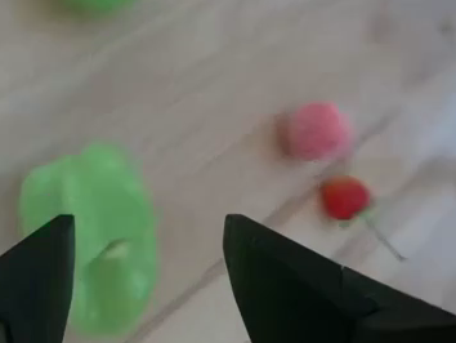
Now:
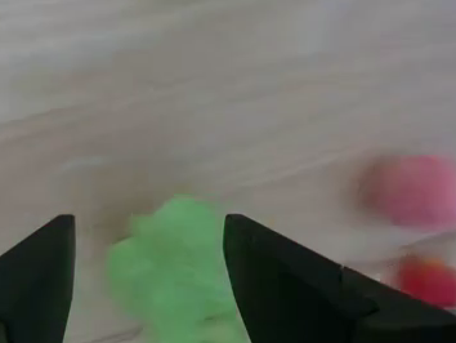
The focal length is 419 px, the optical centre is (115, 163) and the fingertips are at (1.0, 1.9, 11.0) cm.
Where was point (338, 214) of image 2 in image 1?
[267, 168]
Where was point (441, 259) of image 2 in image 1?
[345, 176]
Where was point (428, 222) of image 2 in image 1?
[327, 152]
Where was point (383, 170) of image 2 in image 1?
[287, 123]
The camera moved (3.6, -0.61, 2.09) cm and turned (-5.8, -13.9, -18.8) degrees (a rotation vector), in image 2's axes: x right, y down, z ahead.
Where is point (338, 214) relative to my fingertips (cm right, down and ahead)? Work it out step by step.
Same point in image 1: (267, 168)
Lens distortion: small
Without the rotation = (267, 168) rotated by (5.8, 13.9, 18.8) degrees = (389, 197)
Shift in x = 389 - 338 = 51 px
Pixels from centre = 389 - 115 = 274 px
Depth = (focal length * move right - pixels from centre * move ahead) / shift = (419 * 3.6 - 274 * 2.09) / 51 = (1508.4 - 572.66) / 51 = 935.74 / 51 = 18.3 cm
Right of the camera = (x - centre x) * depth / focal length = (338 - 115) * 18.3 / 419 = 9.7 cm
Down from the camera = (y - centre y) * depth / focal length = (214 - 163) * 18.3 / 419 = 2.2 cm
From the fingertips = (right, down, depth) - fingertips = (9.7, 2.2, 18.3) - (1.0, 1.9, 11.0) = (8.7, 0.3, 7.3) cm
Between the fingers? no
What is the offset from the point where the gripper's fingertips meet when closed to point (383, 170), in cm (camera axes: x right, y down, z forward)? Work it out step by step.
Same point in image 1: (287, 123)
Lens distortion: small
Without the rotation = (287, 123) rotated by (5.8, 13.9, 18.8) degrees = (434, 157)
Shift in x = 434 - 383 = 51 px
Pixels from centre = 434 - 115 = 319 px
Depth = (focal length * move right - pixels from centre * move ahead) / shift = (419 * 3.6 - 319 * 2.09) / 51 = (1508.4 - 666.71) / 51 = 841.69 / 51 = 16.5 cm
Right of the camera = (x - centre x) * depth / focal length = (383 - 115) * 16.5 / 419 = 10.6 cm
Down from the camera = (y - centre y) * depth / focal length = (170 - 163) * 16.5 / 419 = 0.3 cm
From the fingertips = (right, down, depth) - fingertips = (10.6, 0.3, 16.5) - (1.0, 1.9, 11.0) = (9.6, -1.6, 5.5) cm
Between the fingers? no
